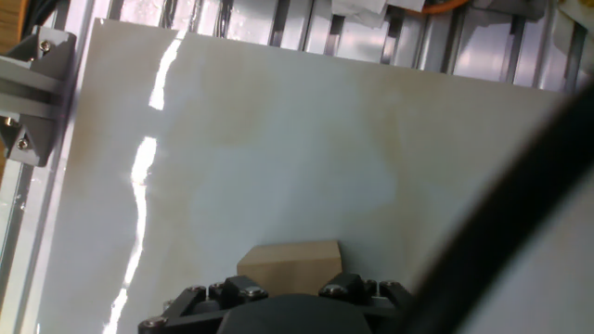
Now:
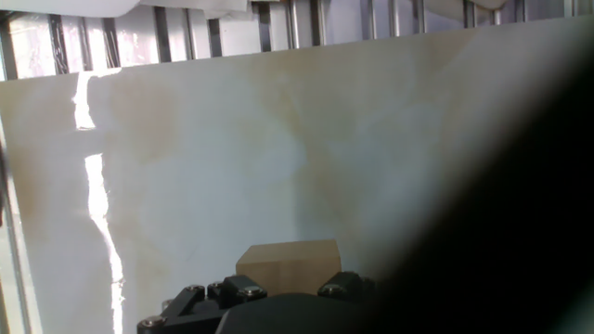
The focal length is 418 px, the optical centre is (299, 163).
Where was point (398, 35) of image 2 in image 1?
[541, 88]
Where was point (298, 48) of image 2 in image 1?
[424, 70]
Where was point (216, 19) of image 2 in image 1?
[342, 17]
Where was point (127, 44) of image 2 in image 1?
[240, 18]
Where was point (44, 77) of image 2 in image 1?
[144, 26]
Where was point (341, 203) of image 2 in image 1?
[419, 261]
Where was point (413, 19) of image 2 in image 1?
[562, 78]
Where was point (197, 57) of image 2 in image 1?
[308, 51]
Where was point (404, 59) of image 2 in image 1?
[542, 117]
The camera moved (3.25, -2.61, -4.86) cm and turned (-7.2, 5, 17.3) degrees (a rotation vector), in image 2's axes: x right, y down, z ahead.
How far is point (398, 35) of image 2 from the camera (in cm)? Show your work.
Match in image 1: (541, 88)
Lens distortion: small
With the camera's turn undone = (541, 88) rotated by (7.2, -5, -17.3) degrees = (463, -27)
Parallax in x = 463 − 398 = 65 px
Pixels from centre = 463 − 299 = 164 px
Depth = (focal length × move right − pixels from centre × move ahead) ÷ parallax = (418 × 3.25 − 164 × (-4.86)) ÷ 65 = (1358.5 − (-797.04)) ÷ 65 = 2155.54 ÷ 65 = 33.2 cm
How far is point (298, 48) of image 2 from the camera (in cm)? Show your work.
Match in image 1: (424, 70)
Lens distortion: small
With the camera's turn undone = (424, 70) rotated by (7.2, -5, -17.3) degrees = (348, -13)
Parallax in y = -13 − 48 = -61 px
Pixels from centre = -13 − 163 = -176 px
Depth = (focal length × move down − pixels from centre × move ahead) ÷ parallax = (418 × (-2.61) − (-176) × (-4.86)) ÷ (-61) = (-1090.98 − 855.36) ÷ (-61) = -1946.34 ÷ (-61) = 31.9 cm
